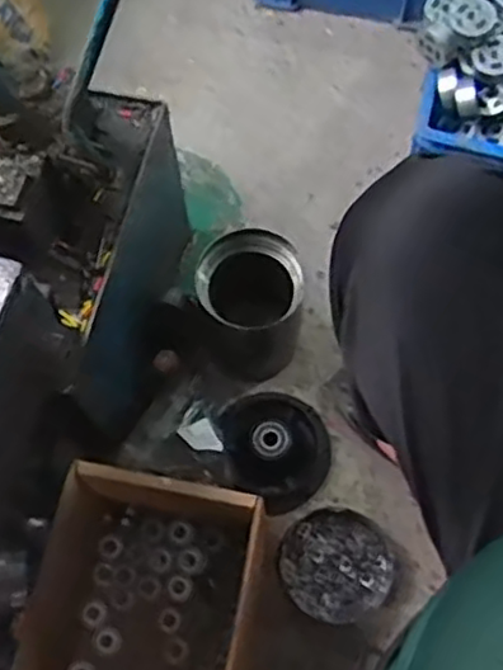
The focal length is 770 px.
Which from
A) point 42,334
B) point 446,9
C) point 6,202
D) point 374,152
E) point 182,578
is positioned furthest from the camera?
point 374,152

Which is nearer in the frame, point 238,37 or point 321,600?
point 321,600

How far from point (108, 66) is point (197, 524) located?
2.286ft

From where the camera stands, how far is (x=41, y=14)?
112.5 cm

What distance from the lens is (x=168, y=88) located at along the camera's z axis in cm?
117.8

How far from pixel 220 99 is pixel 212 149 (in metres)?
0.07

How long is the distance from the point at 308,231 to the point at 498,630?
0.74 m

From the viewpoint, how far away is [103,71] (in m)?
1.16

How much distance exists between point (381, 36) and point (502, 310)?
0.86m

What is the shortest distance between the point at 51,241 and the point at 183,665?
1.544 ft

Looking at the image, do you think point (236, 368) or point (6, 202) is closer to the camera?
point (6, 202)

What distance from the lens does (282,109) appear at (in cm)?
117.0

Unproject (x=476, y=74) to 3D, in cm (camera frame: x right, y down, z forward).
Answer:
(27.3, -31.6, 95.5)

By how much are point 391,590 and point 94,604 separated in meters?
0.34

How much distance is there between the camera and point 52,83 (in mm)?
706

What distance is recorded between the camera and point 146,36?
1.20 meters

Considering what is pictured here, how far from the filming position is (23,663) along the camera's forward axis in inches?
28.90

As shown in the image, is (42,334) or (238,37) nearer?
(42,334)

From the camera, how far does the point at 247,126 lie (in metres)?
1.16

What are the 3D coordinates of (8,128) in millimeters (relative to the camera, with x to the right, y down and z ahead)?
(-207, -175, 665)

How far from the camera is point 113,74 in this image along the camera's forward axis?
116.7cm

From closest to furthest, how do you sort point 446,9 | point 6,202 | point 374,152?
point 6,202 → point 446,9 → point 374,152

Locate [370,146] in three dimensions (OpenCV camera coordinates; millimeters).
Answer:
(167, -264, 1101)
